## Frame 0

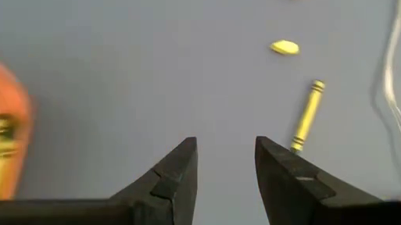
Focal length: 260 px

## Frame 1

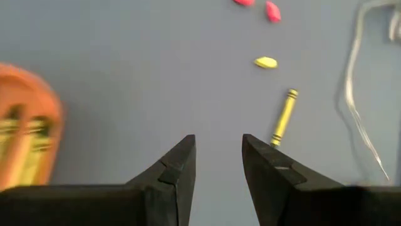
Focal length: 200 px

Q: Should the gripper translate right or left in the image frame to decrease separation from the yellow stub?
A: right
